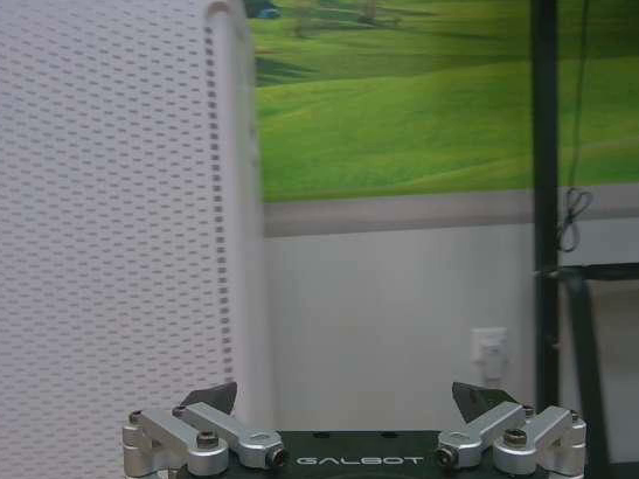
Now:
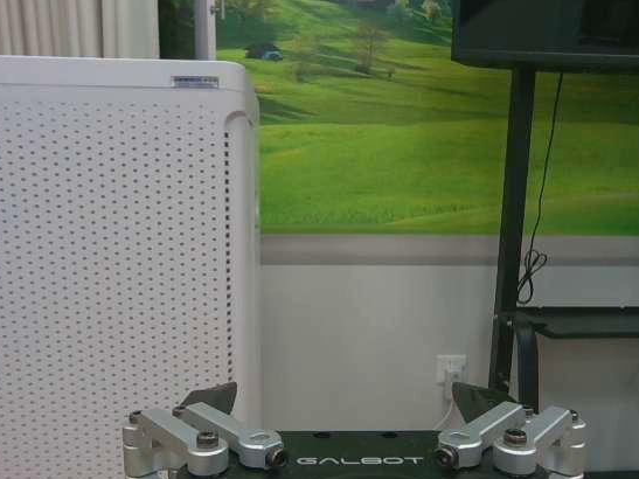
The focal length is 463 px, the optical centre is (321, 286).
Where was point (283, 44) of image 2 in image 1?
[280, 2]
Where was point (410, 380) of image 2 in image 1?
[443, 360]
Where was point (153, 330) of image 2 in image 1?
[132, 264]
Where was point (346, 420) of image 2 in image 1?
[373, 410]
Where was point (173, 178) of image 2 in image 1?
[149, 82]
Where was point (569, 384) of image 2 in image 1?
[629, 357]
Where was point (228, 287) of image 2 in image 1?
[217, 209]
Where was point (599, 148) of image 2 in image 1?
[636, 84]
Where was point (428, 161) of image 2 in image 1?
[444, 112]
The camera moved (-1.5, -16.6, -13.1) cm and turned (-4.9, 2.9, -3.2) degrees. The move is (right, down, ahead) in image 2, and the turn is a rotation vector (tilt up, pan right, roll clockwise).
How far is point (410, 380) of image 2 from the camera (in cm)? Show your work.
In image 1: (443, 360)
Lens distortion: small
Corrected for the turn = (443, 360) rotated by (4.9, -2.9, 3.2) degrees = (414, 325)
Shift in y = 325 - 380 = -55 px
Pixels from centre = 325 - 286 = 39 px
Depth = (focal length * move down - pixels from centre * move ahead) / shift = (463 * (-16.6) - 39 * (-13.1)) / (-55) = (-7685.8 - (-510.9)) / (-55) = -7174.9 / (-55) = 130.5 cm
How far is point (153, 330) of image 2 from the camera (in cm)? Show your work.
In image 1: (132, 264)
Lens distortion: small
Corrected for the turn = (132, 264) rotated by (4.9, -2.9, 3.2) degrees = (105, 212)
Shift in y = 212 - 330 = -118 px
Pixels from centre = 212 - 286 = -74 px
Depth = (focal length * move down - pixels from centre * move ahead) / shift = (463 * (-16.6) - (-74) * (-13.1)) / (-118) = (-7685.8 - 969.4) / (-118) = -8655.2 / (-118) = 73.3 cm
